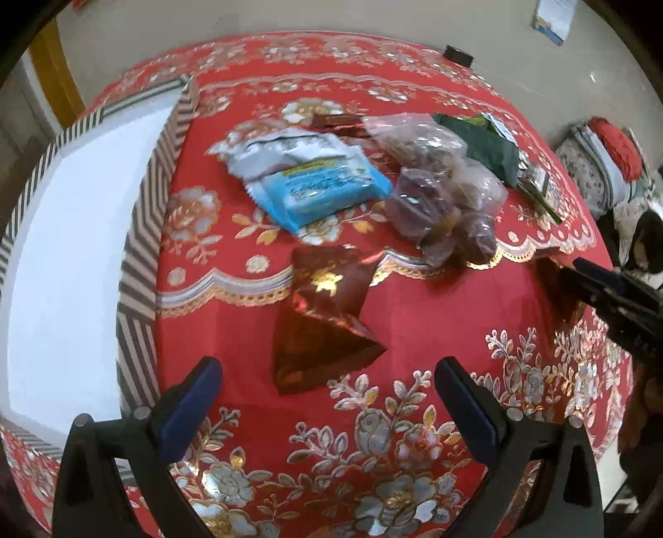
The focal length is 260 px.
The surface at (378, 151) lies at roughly 18.4 cm from the camera.
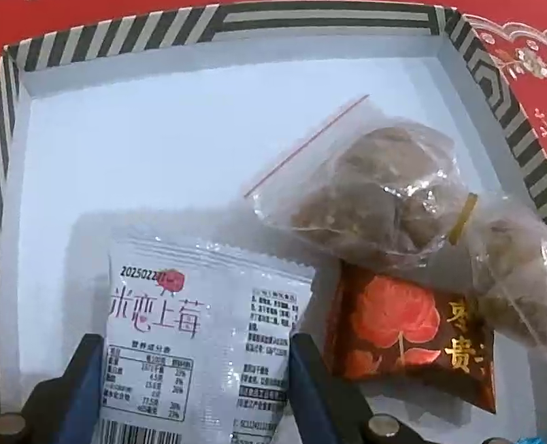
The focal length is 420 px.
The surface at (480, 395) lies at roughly 12.3 cm from the camera.
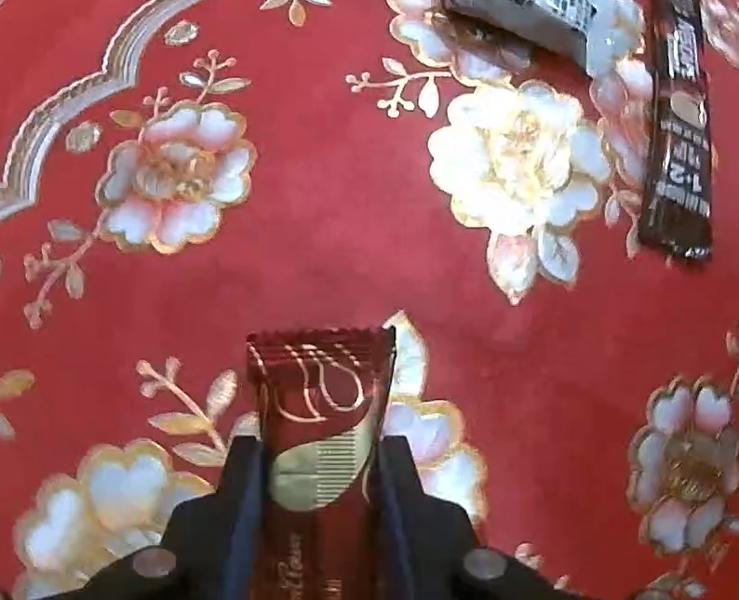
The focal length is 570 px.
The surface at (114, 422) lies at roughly 12.4 cm from the camera.
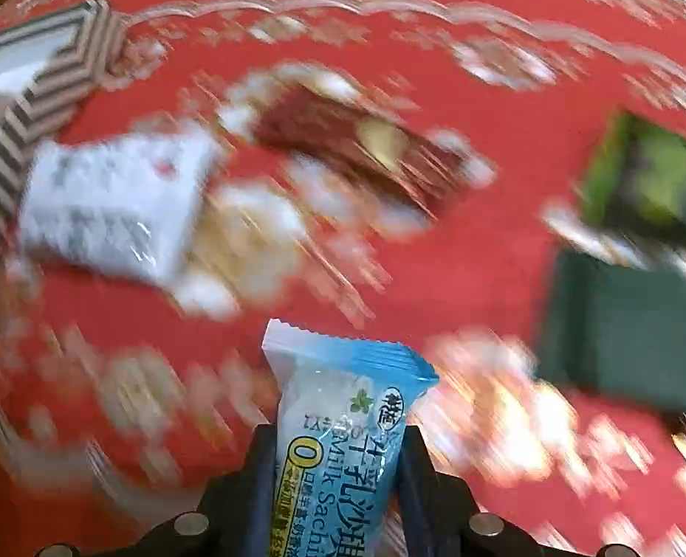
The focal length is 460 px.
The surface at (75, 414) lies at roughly 13.4 cm from the camera.
